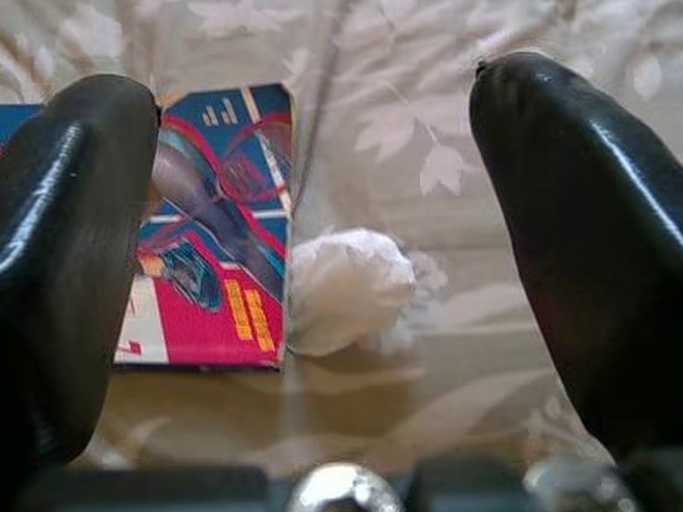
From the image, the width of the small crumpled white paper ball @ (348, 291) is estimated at 60 millimetres.
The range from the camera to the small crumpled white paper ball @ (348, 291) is 280 millimetres.
